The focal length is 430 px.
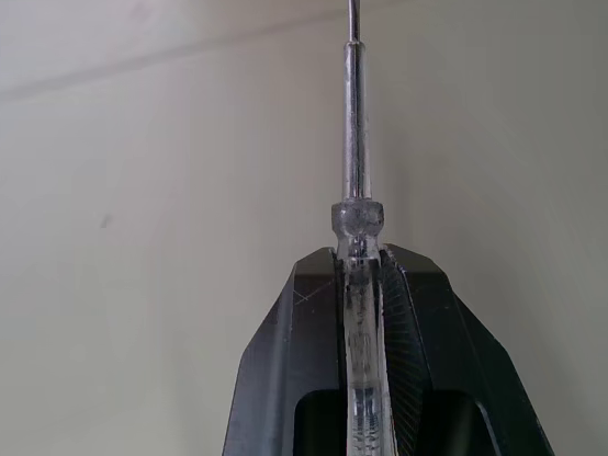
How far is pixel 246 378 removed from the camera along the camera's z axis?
65mm

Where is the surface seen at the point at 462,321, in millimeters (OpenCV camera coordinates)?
(25, 15, 67)

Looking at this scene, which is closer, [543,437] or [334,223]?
[543,437]

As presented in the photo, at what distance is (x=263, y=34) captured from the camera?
0.223m

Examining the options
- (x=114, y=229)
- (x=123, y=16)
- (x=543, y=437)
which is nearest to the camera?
(x=543, y=437)

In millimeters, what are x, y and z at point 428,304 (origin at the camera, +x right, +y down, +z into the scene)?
(20, 12, 70)

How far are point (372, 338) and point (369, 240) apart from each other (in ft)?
0.070

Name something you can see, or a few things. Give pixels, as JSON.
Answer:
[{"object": "clear-handled screwdriver", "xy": [351, 130]}]

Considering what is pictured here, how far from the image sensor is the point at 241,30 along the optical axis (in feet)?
0.743

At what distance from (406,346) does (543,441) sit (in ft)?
0.072

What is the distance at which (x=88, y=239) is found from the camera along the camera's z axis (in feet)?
0.571

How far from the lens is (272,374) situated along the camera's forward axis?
6.4 centimetres

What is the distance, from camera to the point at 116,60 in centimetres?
22.0

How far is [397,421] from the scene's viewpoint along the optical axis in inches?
2.78

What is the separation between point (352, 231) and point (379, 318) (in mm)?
20

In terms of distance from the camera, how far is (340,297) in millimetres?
74

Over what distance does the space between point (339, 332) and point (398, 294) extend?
0.68 inches

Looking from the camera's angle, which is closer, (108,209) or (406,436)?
(406,436)
